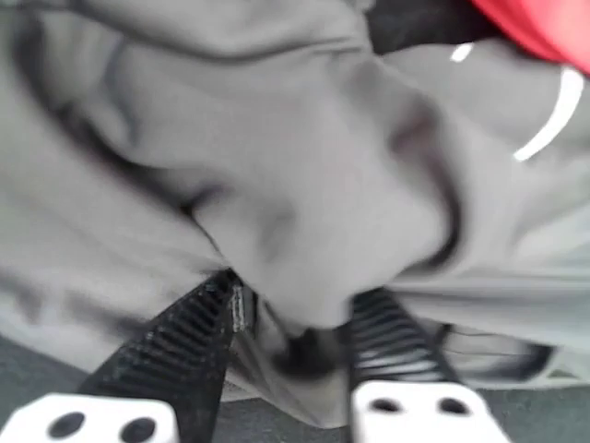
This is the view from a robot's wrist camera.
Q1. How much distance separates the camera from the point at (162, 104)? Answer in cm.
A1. 11.5

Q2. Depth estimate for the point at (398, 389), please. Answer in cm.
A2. 9.4

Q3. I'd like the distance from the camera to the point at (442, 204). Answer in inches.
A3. 4.4

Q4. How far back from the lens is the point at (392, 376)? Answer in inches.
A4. 4.0

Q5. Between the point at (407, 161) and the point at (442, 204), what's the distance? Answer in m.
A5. 0.015

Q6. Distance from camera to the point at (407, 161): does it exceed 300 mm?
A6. No

